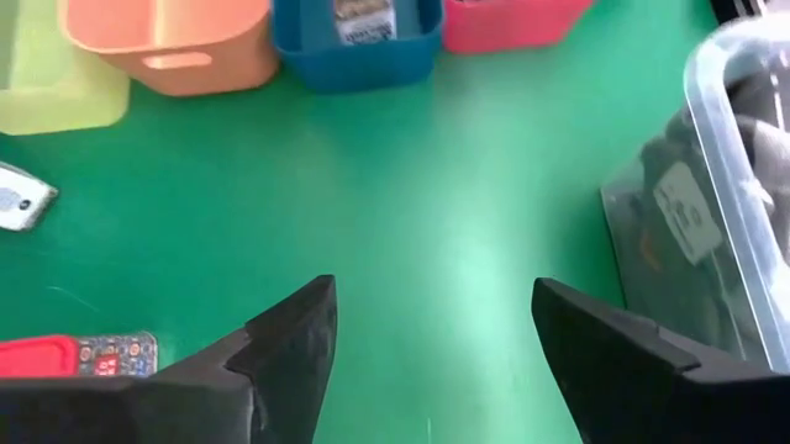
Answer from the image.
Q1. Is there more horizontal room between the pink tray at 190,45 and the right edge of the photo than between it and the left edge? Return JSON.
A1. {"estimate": "yes"}

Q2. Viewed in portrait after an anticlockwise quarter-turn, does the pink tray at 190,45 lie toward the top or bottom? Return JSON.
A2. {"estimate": "bottom"}

